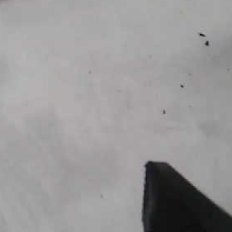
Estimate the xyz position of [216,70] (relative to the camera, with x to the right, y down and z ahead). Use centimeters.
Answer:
(8.3, -3.9, 35.5)

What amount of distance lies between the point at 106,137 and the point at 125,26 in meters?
0.105

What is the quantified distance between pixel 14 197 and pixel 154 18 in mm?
196

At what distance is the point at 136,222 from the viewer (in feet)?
0.931

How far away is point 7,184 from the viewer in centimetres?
27.0

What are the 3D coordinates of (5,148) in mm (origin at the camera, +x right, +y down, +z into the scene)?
(-77, 23, 279)

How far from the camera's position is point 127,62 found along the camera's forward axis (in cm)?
33.5

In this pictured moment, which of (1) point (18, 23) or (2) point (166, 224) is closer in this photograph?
(2) point (166, 224)

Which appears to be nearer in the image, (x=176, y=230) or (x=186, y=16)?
(x=176, y=230)

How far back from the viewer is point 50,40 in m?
0.324

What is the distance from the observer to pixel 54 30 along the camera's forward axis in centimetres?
32.9

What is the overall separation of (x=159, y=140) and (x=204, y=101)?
54 mm

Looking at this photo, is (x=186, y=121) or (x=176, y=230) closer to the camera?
(x=176, y=230)

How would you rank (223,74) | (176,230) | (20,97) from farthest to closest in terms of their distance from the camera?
(223,74), (20,97), (176,230)

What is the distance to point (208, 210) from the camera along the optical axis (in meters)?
0.094

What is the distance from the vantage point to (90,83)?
1.043 feet

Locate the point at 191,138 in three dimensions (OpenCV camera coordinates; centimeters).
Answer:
(5.6, 1.6, 32.1)

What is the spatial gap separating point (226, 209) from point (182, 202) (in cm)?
22.4

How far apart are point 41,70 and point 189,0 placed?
15.9cm

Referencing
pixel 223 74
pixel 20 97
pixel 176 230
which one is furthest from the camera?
pixel 223 74

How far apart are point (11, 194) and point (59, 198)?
3.2cm

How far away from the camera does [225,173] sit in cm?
31.7

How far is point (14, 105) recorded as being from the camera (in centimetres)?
29.4
